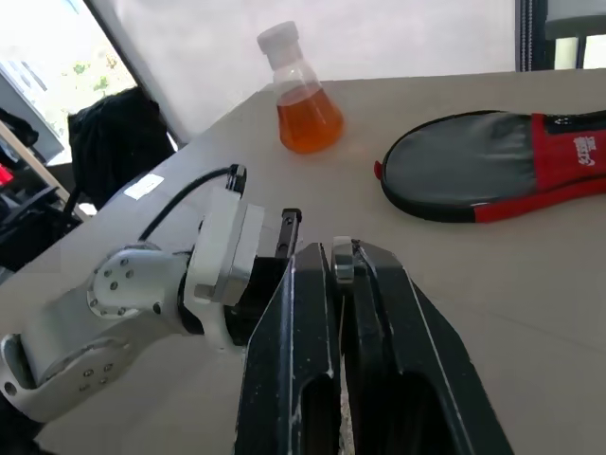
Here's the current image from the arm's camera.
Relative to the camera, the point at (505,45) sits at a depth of 70.1 centimeters.
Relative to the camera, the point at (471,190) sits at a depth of 37.0 centimeters.
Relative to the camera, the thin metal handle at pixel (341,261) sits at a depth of 7.8 centimeters.
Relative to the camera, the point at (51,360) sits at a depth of 22.7 centimeters.
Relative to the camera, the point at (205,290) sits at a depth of 19.7 centimeters.
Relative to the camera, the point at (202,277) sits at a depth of 19.1 centimeters.
